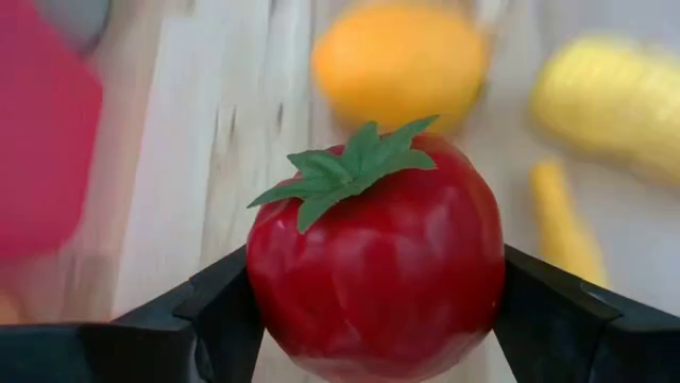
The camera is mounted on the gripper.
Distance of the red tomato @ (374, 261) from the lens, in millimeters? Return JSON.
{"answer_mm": 66}
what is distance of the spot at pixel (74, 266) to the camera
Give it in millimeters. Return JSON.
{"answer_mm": 177}
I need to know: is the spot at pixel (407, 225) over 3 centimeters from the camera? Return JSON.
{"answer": true}
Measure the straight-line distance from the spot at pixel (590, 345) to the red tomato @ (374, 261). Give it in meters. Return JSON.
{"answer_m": 0.04}
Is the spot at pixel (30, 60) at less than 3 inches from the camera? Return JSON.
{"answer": false}
